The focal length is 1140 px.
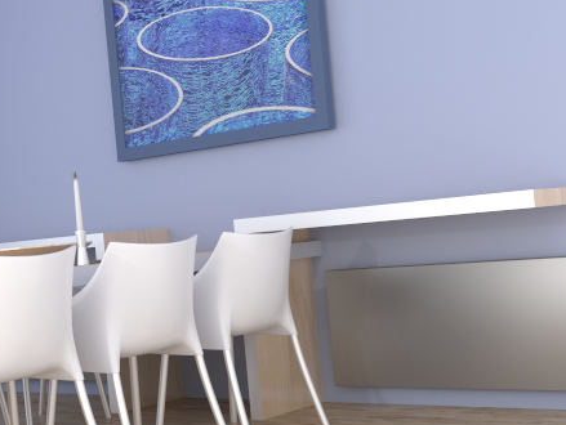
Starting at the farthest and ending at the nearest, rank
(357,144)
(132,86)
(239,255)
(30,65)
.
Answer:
(30,65) → (132,86) → (357,144) → (239,255)

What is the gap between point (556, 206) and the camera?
176 inches

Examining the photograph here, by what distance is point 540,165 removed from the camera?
4.51m

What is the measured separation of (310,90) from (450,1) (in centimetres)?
70

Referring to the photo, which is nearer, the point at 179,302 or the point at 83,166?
the point at 179,302

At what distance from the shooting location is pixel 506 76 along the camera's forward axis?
4.58 metres

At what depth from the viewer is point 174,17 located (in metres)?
5.44

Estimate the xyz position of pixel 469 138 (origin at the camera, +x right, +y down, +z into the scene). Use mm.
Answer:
(733, -292, 4672)

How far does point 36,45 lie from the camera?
609 cm

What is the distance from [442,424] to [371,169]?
1.16m

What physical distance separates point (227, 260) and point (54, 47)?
2.36m

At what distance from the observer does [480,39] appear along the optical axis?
15.2ft

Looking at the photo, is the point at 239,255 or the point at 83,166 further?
the point at 83,166

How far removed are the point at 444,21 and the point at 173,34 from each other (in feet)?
4.49

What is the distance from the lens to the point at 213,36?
17.4 feet

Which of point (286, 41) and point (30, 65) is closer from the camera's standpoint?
point (286, 41)

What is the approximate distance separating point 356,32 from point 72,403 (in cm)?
230

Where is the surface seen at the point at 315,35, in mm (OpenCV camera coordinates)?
(133, -758, 4984)

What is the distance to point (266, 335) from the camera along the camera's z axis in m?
4.81

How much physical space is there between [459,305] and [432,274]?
17 cm

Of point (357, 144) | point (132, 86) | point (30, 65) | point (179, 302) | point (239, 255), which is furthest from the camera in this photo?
point (30, 65)

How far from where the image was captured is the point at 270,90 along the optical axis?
514 cm

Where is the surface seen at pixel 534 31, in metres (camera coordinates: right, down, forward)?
(0.94, -0.68, 4.50)
